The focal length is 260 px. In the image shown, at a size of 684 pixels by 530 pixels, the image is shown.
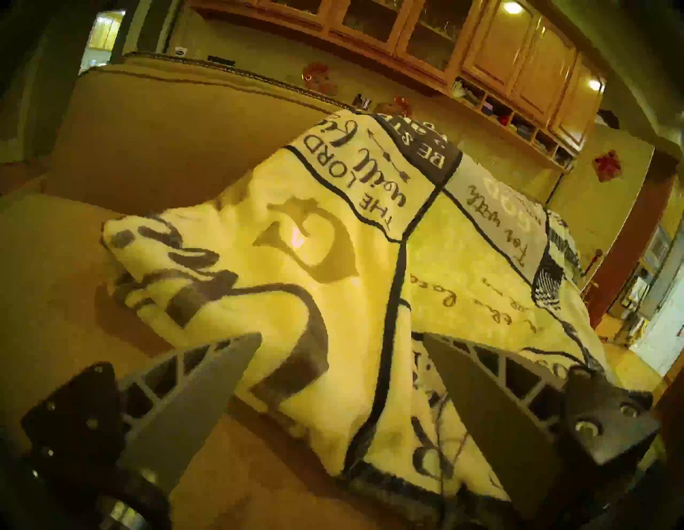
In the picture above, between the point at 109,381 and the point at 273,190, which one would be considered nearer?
the point at 109,381

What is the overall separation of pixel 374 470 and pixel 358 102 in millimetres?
2104

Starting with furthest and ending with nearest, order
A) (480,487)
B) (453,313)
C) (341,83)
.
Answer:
(341,83), (453,313), (480,487)

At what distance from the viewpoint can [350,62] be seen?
5.439 feet

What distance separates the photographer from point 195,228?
240 millimetres

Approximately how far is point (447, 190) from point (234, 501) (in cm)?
50.2

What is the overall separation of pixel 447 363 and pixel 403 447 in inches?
4.63

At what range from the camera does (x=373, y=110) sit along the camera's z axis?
6.050ft

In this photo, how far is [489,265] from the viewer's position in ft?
1.48

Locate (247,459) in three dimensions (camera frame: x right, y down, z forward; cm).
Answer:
(-5.5, 11.4, 13.7)

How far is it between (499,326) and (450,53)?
1928mm

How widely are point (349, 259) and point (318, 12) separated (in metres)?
1.74

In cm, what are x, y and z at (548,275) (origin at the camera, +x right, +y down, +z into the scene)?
(44.1, 2.0, 50.5)

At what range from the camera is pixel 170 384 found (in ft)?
0.23

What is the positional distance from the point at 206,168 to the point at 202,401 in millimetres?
372

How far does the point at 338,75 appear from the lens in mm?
1695

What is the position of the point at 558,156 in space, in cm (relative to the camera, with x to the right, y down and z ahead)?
(183.0, -92.1, 188.7)

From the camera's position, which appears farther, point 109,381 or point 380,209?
point 380,209

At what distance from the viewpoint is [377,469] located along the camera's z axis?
0.481 ft

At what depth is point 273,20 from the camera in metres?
1.27

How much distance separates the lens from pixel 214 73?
50.4 cm

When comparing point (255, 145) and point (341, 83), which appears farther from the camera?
point (341, 83)

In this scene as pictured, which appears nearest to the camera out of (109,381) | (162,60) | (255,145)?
(109,381)
